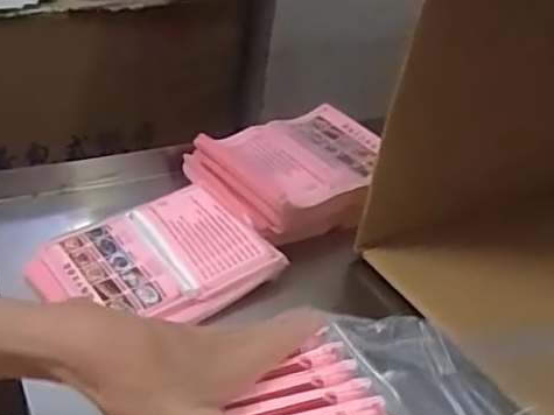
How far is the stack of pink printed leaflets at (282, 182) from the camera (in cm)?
61.5
